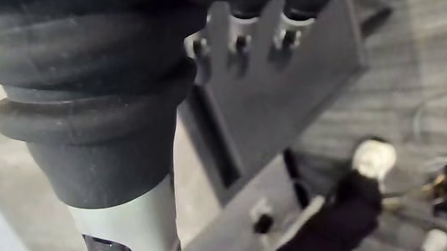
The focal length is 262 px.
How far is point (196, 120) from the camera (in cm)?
26.7
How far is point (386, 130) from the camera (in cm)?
73.8
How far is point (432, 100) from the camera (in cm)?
60.9
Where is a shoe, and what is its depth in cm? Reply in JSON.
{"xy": [374, 156], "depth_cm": 73.9}
